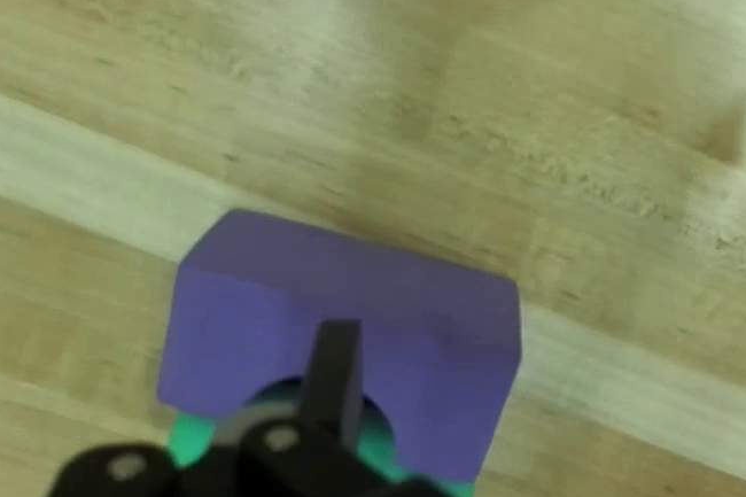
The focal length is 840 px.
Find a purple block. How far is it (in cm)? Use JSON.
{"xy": [278, 274], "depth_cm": 18.3}
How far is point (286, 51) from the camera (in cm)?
19.4
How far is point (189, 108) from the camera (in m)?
0.201
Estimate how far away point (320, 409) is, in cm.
12.4
